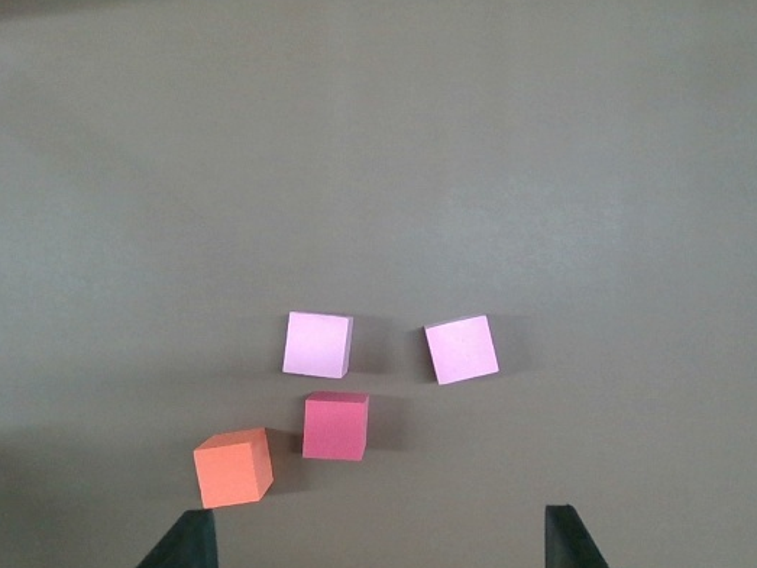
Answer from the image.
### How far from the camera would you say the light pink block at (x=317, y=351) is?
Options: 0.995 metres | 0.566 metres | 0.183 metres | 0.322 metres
0.566 metres

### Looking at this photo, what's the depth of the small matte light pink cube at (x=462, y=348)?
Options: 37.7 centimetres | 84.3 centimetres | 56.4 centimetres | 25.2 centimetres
56.4 centimetres

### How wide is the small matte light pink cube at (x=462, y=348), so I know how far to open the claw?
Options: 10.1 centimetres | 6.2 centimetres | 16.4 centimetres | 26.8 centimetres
6.2 centimetres

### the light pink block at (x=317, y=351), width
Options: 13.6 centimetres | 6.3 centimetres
6.3 centimetres

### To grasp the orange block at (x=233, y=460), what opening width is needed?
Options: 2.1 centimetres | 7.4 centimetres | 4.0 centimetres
7.4 centimetres

